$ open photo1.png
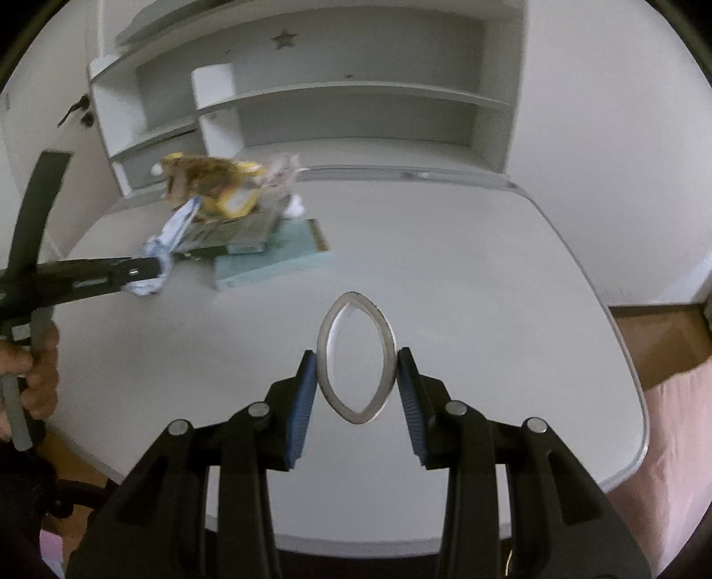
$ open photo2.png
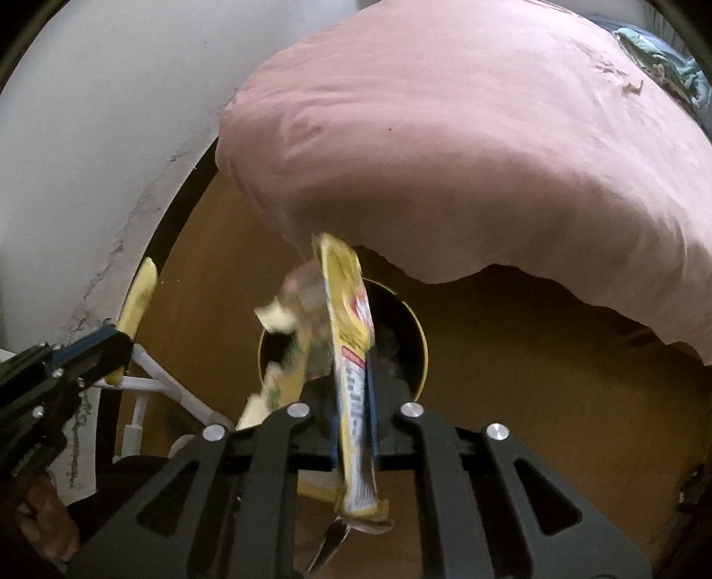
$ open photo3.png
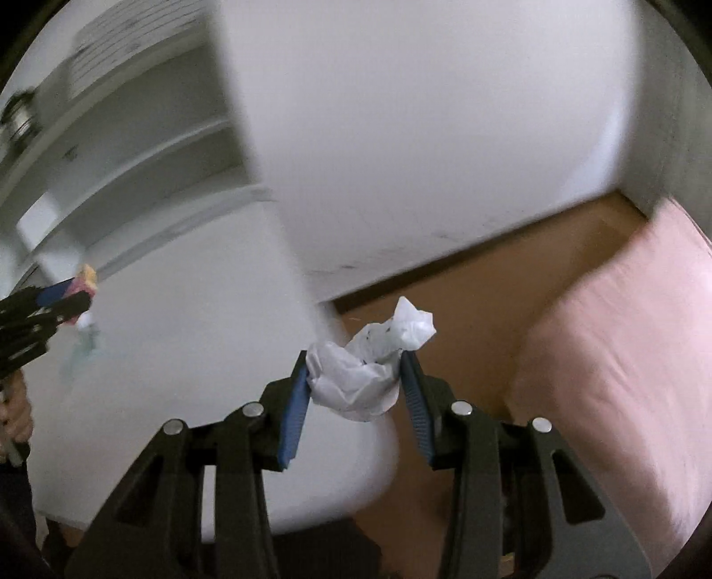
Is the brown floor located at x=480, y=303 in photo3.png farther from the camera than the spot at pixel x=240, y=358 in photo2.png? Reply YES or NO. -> YES
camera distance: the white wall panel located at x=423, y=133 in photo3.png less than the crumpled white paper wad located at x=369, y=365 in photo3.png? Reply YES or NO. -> NO
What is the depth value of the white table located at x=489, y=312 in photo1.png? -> 19.0cm
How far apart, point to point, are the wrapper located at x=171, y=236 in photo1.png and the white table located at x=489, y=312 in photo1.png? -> 28.2cm
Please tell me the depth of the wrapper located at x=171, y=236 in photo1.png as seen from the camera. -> 20.8cm
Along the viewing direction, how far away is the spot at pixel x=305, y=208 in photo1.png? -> 29.0cm
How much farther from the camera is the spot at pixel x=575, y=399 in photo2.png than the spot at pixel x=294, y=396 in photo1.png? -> 35.7cm
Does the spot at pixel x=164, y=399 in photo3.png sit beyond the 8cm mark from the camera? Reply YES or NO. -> YES
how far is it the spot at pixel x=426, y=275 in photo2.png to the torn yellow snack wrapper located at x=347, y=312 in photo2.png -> 28.1cm
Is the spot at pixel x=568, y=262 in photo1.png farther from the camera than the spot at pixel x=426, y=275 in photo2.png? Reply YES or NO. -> NO
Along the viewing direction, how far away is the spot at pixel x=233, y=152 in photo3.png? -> 45.9cm
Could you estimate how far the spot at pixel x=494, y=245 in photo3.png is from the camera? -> 119.3cm
